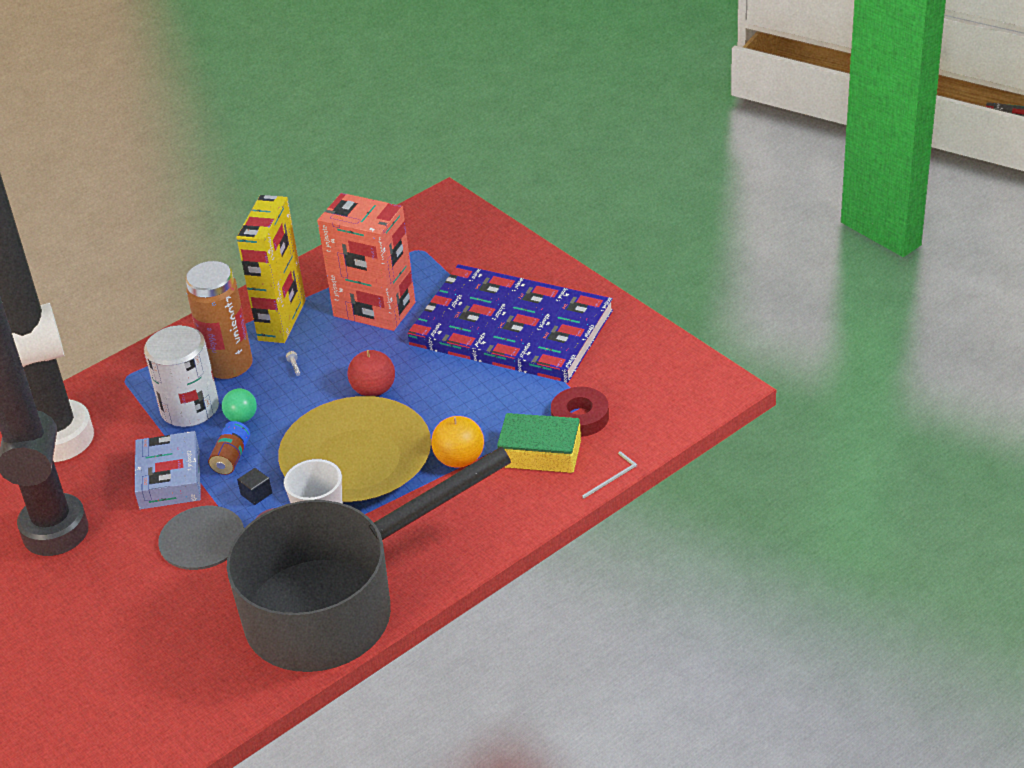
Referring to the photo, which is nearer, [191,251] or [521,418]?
[521,418]

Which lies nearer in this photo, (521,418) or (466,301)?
(521,418)

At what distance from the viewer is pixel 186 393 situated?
224.7cm

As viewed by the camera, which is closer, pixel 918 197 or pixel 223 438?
pixel 223 438

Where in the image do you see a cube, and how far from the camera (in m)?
[254, 486], 2.159 m

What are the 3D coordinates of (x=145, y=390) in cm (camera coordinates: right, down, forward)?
(-47.0, 0.8, 234.6)

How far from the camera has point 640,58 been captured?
4128 mm

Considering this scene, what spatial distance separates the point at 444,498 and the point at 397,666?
88.4cm

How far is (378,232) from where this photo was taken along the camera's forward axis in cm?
229.9

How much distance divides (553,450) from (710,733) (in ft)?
2.424

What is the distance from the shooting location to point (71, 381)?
2.370 m

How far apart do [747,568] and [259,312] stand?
0.988 meters

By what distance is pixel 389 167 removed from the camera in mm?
3869

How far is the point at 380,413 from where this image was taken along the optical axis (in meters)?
2.261

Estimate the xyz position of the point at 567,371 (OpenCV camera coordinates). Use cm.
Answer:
(6.9, -1.6, 228.9)

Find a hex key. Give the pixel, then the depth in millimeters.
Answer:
(614, 477), 2163 millimeters

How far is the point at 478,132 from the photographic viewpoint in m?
3.946

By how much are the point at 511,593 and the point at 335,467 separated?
0.912 m

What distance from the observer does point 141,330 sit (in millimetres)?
3510
